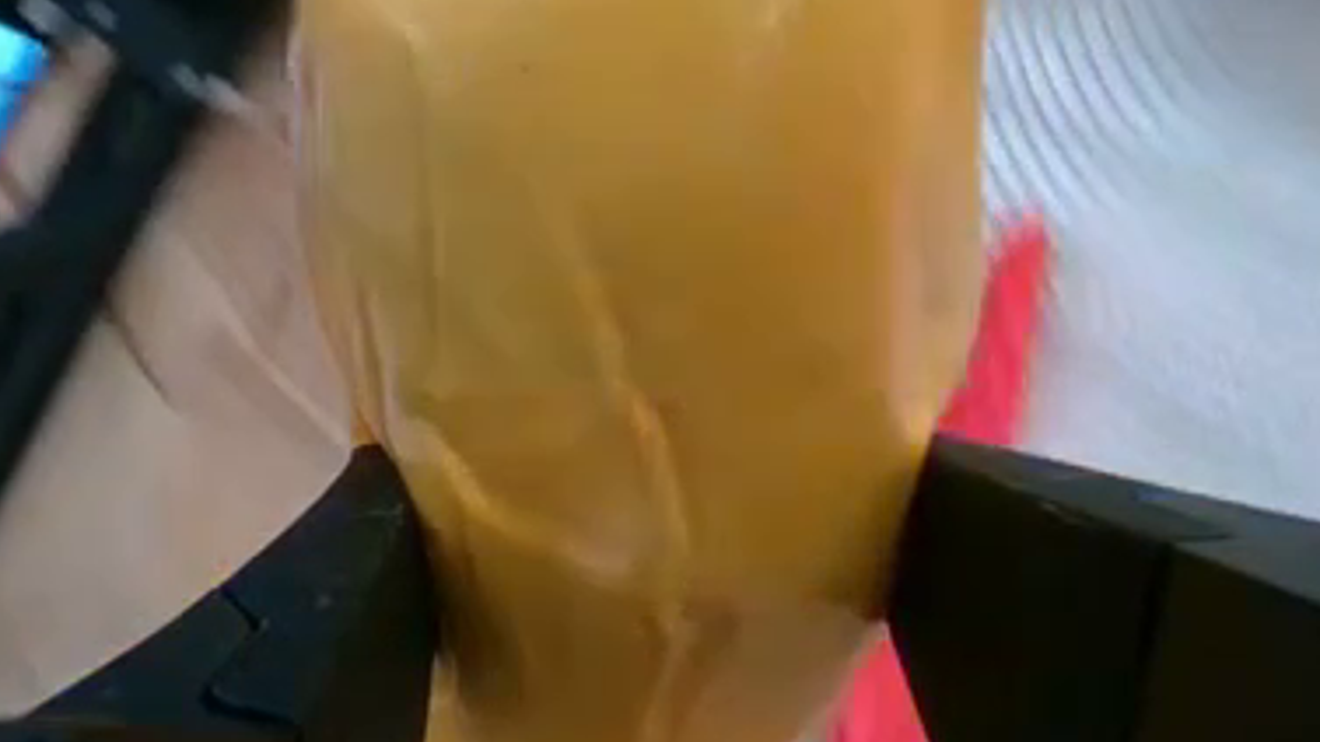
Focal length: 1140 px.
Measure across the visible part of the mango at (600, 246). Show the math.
Real span: about 5.7 cm
Endpoints: (309, 246), (982, 246)
Span in pixels = 982 - 309 = 673 px
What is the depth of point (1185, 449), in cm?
24.4
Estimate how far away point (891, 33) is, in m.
0.078
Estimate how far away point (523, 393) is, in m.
0.084
